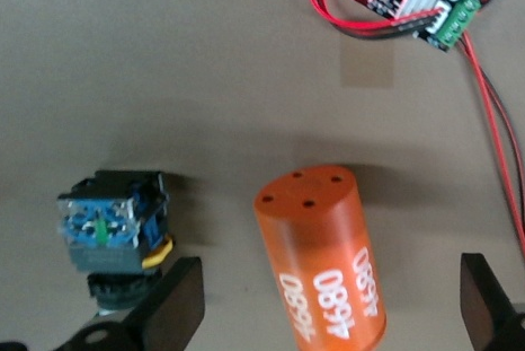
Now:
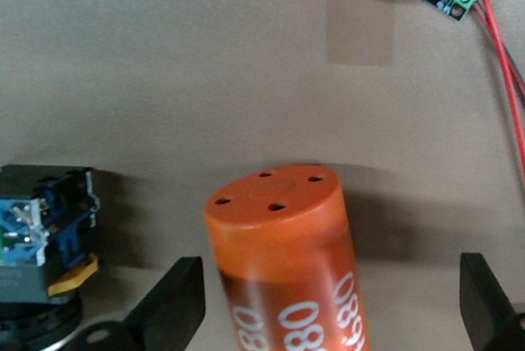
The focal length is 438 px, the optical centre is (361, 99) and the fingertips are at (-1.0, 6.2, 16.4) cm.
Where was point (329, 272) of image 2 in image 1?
[350, 250]
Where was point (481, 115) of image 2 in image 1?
[466, 122]
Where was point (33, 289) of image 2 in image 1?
[132, 264]
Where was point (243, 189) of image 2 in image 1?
[282, 187]
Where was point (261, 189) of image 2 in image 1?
[295, 188]
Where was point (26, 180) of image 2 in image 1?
[118, 184]
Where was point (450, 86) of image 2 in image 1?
[441, 101]
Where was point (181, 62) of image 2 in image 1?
[227, 89]
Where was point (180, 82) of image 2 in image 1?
[226, 105]
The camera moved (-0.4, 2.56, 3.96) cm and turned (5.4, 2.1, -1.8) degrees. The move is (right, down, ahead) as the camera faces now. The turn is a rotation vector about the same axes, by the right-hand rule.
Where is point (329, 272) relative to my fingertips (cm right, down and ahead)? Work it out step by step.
Match in image 1: (350, 250)
Lens distortion: small
Corrected for the turn = (350, 250) rotated by (-5.4, -2.1, 1.8) degrees = (328, 298)
Shift in y = 298 - 272 = 26 px
Pixels from centre = 298 - 99 = 199 px
Depth = (focal length * move down - pixels from centre * move ahead) / shift = (438 * 2.56 - 199 * 3.96) / 26 = (1121.28 - 788.04) / 26 = 333.24 / 26 = 12.8 cm
Right of the camera = (x - centre x) * depth / focal length = (329 - 361) * 12.8 / 438 = -0.9 cm
Down from the camera = (y - centre y) * depth / focal length = (272 - 99) * 12.8 / 438 = 5.1 cm
Offset = (right, down, depth) - fingertips = (-0.9, 5.1, 12.8) - (-1.0, 6.2, 16.4) = (0.1, -1.1, -3.6) cm
Between the fingers? maybe
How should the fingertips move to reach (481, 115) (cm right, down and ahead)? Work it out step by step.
Match in image 1: (466, 122)
Lens distortion: small
Corrected for the turn = (466, 122) rotated by (-5.4, -2.1, 1.8) degrees = (449, 166)
Shift in y = 166 - 115 = 51 px
Pixels from centre = 166 - 99 = 67 px
Depth = (focal length * move down - pixels from centre * move ahead) / shift = (438 * 2.56 - 67 * 3.96) / 51 = (1121.28 - 265.32) / 51 = 855.96 / 51 = 16.8 cm
Right of the camera = (x - centre x) * depth / focal length = (481 - 361) * 16.8 / 438 = 4.6 cm
Down from the camera = (y - centre y) * depth / focal length = (115 - 99) * 16.8 / 438 = 0.6 cm
Offset = (right, down, depth) - fingertips = (4.6, 0.6, 16.8) - (-1.0, 6.2, 16.4) = (5.6, -5.6, 0.4) cm
Between the fingers? no
